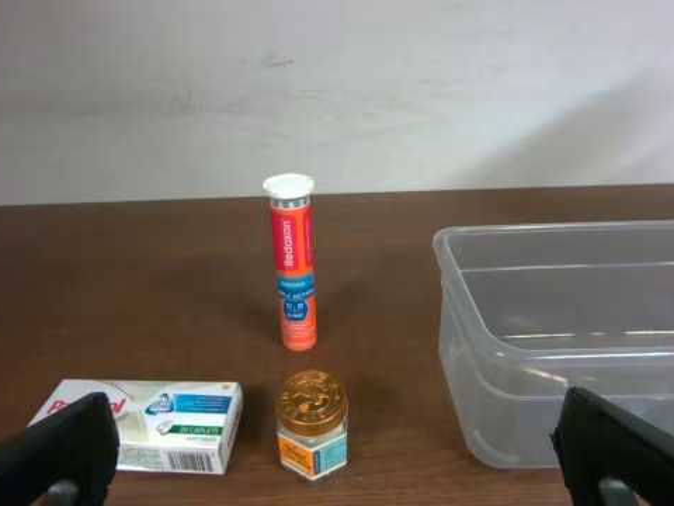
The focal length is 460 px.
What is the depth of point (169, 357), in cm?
35.2
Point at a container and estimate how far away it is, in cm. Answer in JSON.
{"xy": [628, 309], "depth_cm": 35.4}
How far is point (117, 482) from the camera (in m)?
0.261
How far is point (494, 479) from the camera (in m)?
0.261
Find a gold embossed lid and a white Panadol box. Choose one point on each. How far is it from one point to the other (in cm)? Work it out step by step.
Gold embossed lid: at (313, 408), depth ~ 24.5 cm
White Panadol box: at (176, 416), depth ~ 26.7 cm
Offset across the image ~ 8.3 cm
Depth offset = 26.7 - 24.5 = 2.2 cm
Distance = sqrt(offset across the image**2 + depth offset**2) = sqrt(8.3**2 + 2.2**2) = 8.6 cm
